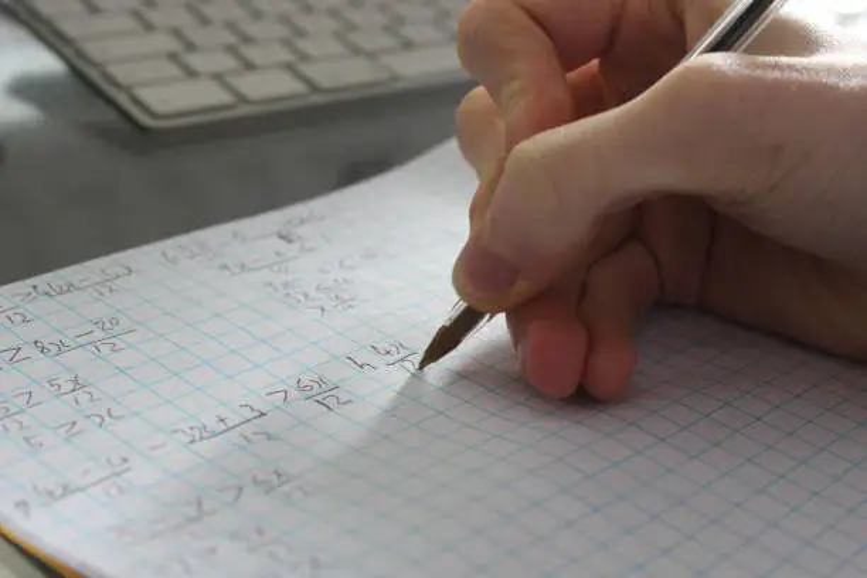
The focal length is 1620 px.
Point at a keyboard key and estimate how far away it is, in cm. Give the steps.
Location: (184, 97)
Edges: (138, 98), (234, 97)
Apparent size = √((234 − 138)² + (98 − 97)²) = 96 px
Physical size ≈ 1.8 cm
Distance = focal length × physical size / apparent size = 1620 × 1.8 / 96 = 30.4 cm
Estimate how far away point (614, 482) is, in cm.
20.4
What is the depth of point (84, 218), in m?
0.269
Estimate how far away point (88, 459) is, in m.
0.203
